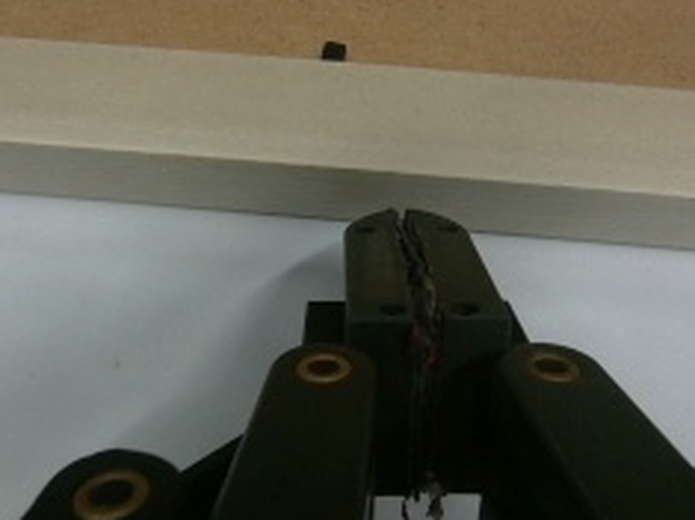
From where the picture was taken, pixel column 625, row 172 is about 12 centimetres away.
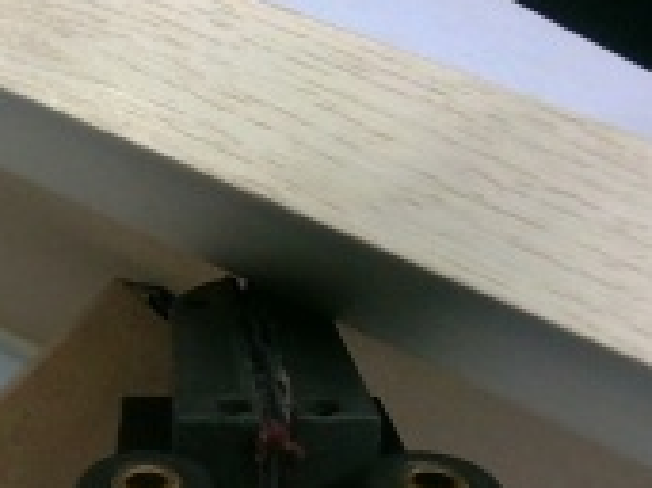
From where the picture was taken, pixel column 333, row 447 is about 8 centimetres away.
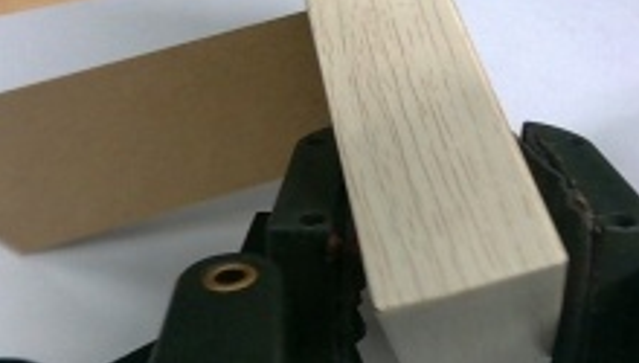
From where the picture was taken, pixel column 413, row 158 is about 8 centimetres away.
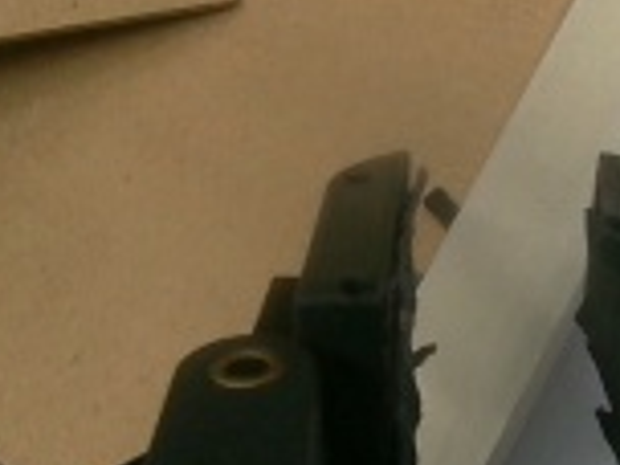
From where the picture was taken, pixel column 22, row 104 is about 18 centimetres away.
